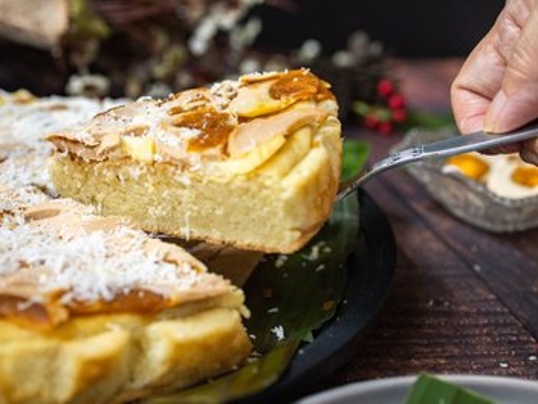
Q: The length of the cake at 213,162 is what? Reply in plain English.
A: A ruler laid along the cake at 213,162 would read about 11 cm.
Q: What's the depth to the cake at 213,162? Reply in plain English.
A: The distance between the lens and the cake at 213,162 is 43 cm.
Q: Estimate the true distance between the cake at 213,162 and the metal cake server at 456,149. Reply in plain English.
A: The actual distance between the cake at 213,162 and the metal cake server at 456,149 is close to 9 cm.
